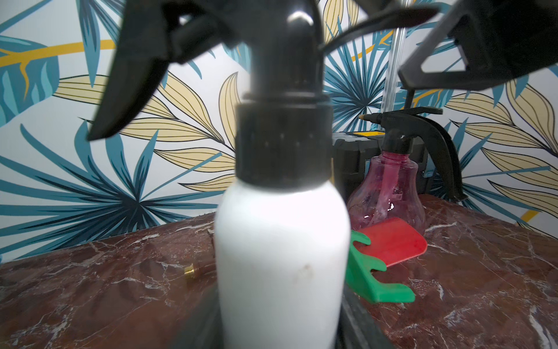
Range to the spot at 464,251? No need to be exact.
0.41 m.
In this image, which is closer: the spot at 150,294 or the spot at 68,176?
Closer: the spot at 150,294
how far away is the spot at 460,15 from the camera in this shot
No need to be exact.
0.13 m, roughly.
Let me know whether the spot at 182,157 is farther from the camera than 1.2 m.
no
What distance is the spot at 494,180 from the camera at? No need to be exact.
About 0.58 m from the camera.
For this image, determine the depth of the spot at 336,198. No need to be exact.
The spot at 336,198 sits about 0.07 m away.
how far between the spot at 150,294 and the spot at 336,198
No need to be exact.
Roughly 0.37 m in a straight line.
